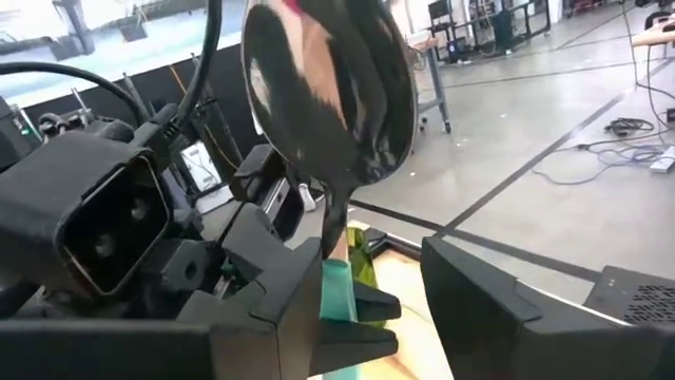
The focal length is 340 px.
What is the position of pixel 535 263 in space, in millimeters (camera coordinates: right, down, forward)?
(941, 340, 1624)

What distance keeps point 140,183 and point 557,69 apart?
4934mm

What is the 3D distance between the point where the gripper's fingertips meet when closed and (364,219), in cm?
249.9

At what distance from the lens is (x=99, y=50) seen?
12.717ft

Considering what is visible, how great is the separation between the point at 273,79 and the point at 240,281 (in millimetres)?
101

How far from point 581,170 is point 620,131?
0.605m

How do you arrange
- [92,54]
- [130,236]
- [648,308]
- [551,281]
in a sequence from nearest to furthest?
[130,236], [648,308], [551,281], [92,54]

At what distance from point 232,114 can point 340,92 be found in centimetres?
415.4

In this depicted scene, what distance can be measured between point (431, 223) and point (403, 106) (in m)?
2.222

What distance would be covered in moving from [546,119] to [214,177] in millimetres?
3484

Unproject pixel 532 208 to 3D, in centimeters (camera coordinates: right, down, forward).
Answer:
(114.3, 9.5, 200.7)

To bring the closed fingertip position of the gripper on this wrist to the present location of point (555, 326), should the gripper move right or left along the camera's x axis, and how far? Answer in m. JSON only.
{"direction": "right", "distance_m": 0.024}

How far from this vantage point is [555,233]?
69.12 inches

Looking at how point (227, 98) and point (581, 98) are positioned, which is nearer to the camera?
point (581, 98)

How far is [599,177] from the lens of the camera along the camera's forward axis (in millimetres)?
2057

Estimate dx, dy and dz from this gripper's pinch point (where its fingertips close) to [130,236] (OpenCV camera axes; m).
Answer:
(-0.095, -0.001, 0.027)

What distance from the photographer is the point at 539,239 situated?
176.2cm

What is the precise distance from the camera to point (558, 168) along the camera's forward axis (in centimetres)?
231.0

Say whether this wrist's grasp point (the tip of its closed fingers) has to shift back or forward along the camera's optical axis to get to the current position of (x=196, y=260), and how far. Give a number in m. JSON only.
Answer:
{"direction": "forward", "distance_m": 0.043}

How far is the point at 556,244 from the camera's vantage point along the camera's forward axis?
1685 millimetres

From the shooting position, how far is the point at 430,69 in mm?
3535

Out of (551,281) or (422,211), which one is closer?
(551,281)

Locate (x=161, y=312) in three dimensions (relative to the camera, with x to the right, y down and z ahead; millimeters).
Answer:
(-74, 50, 141)

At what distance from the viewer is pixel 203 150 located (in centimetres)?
385.3

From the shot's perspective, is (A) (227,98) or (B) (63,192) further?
(A) (227,98)

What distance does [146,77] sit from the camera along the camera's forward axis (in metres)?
3.786

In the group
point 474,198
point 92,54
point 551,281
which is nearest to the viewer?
point 551,281
